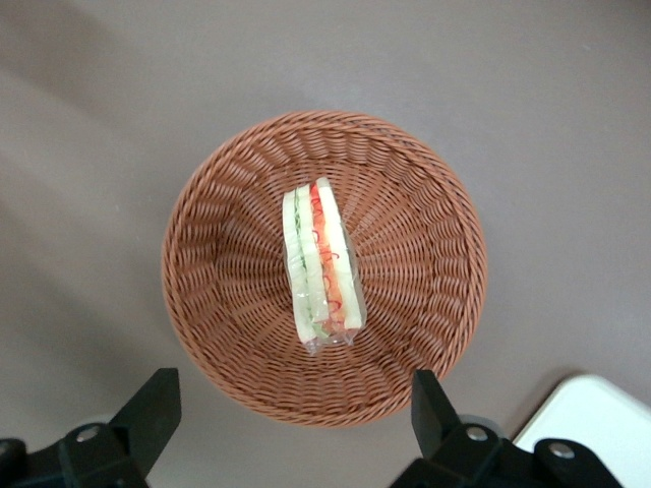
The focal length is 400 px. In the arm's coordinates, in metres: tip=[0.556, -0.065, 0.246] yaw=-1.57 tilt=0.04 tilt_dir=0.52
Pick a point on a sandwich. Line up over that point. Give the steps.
Sandwich: at (322, 262)
Where the gripper would land: (314, 297)
Gap right in the image ≈ 0.006 m
Gap up in the image ≈ 0.022 m
Image right, in the arm's axes = (cos(yaw), sin(yaw)) = (cos(-1.57), sin(-1.57)) = (0.001, -1.000)
Image up, in the arm's axes = (-sin(yaw), cos(yaw)) = (1.000, 0.001)
Move = gap right * image right + gap up * image up = 0.006 * (0.001, -1.000) + 0.022 * (1.000, 0.001) = (0.022, -0.006) m
Goal = tip + move = (0.556, -0.065) + (0.022, -0.006) = (0.578, -0.071) m
Length of the move = sqrt(0.022^2 + (-0.006)^2) = 0.023 m
Lined up already (within 0.02 m)? 0.023 >= 0.02, so no
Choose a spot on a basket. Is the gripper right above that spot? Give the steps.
Basket: at (225, 305)
Where the gripper would land: (314, 297)
Gap right in the image ≈ -0.098 m
Gap up in the image ≈ -0.036 m
Image right, in the arm's axes = (cos(yaw), sin(yaw)) = (cos(-1.57), sin(-1.57)) = (0.001, -1.000)
Image up, in the arm's axes = (-sin(yaw), cos(yaw)) = (1.000, 0.001)
Move = gap right * image right + gap up * image up = -0.098 * (0.001, -1.000) + (-0.036) * (1.000, 0.001) = (-0.036, 0.098) m
Goal = tip + move = (0.556, -0.065) + (-0.036, 0.098) = (0.520, 0.033) m
Length of the move = sqrt((-0.036)^2 + 0.098^2) = 0.104 m
Lined up (within 0.02 m)? 0.104 >= 0.02, so no
